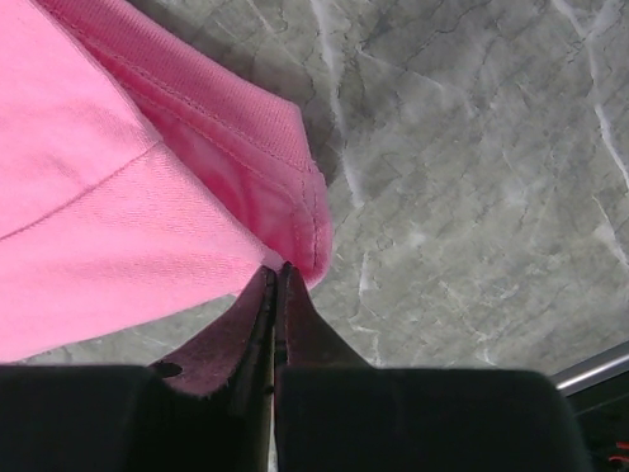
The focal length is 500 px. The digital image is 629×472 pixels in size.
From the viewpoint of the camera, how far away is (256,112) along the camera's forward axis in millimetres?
146

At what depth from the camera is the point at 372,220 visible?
180 mm

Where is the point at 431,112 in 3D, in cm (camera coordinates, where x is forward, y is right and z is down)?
(15.0, 3.5, -3.7)

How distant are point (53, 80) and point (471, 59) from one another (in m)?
0.120

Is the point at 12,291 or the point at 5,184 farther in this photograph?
the point at 12,291

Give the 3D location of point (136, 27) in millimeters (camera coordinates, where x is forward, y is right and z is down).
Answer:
(133, -49, -57)

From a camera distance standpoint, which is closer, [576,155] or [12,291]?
[576,155]

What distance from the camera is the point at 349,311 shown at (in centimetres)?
21.5

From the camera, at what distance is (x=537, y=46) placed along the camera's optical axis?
0.135 m

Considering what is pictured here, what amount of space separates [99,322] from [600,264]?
0.660ft

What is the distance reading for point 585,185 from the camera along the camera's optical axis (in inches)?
6.54

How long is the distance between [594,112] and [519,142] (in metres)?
0.022

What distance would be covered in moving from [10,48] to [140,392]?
0.463ft

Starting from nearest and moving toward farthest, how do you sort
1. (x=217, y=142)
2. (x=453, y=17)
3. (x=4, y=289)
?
(x=453, y=17)
(x=217, y=142)
(x=4, y=289)

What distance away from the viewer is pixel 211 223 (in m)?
0.162

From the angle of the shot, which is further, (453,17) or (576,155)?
(576,155)

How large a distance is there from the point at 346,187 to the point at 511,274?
0.077 m

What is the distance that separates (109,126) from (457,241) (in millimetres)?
126

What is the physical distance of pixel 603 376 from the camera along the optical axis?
0.782 ft

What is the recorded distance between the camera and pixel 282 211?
0.534ft

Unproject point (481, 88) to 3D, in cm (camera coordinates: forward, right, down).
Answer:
(14.4, 4.8, -4.3)

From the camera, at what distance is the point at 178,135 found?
150 mm

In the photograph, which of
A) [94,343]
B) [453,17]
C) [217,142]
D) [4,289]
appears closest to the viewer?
[453,17]
